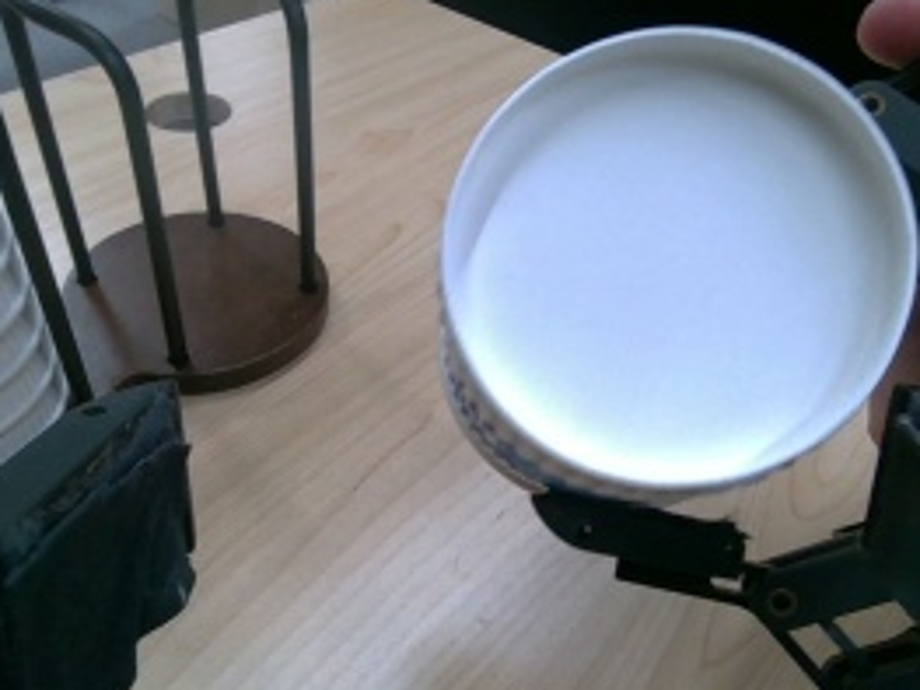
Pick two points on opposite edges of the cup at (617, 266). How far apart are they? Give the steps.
Actual size ≈ 5.9 cm
Edges: (442, 266), (914, 266)
Size in the image = 914 - 442 = 472 px
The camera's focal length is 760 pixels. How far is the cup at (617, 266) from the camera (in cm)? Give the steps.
Depth = focal length · actual size / size in the image = 760 · 5.9 / 472 = 9.5 cm
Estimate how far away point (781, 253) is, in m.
0.098
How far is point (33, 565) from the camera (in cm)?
6.3
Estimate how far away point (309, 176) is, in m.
0.285
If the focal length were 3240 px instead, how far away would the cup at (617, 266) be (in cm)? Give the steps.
Depth = focal length · actual size / size in the image = 3240 · 5.9 / 472 = 40.5 cm
